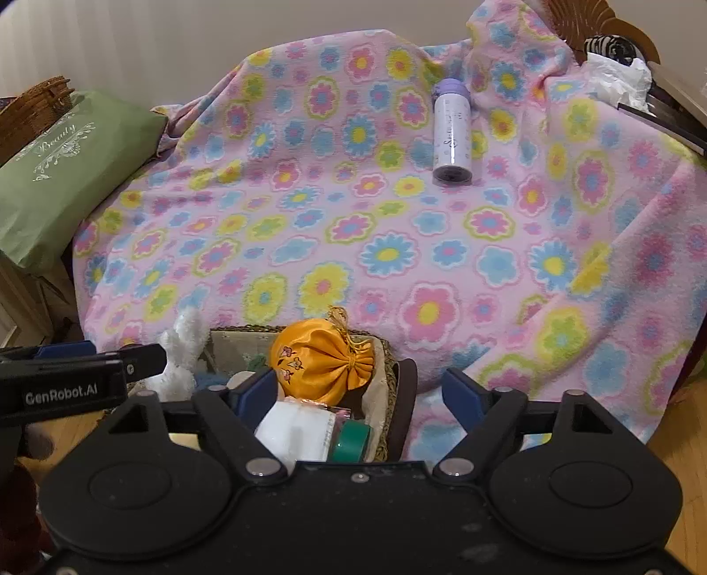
The depth of the white wrapped pack at x=296, y=431 is 20.5cm.
In camera coordinates, the white plush rabbit at x=181, y=354 has a depth of 27.4cm.
In camera coordinates, the orange satin pouch at x=323, y=354 has a depth of 28.0cm.
From where the picture was taken, the green roll at x=351, y=442 is about 20.7cm away.
The scene depth at the pink flower blanket at x=397, y=230 is 41.4cm.
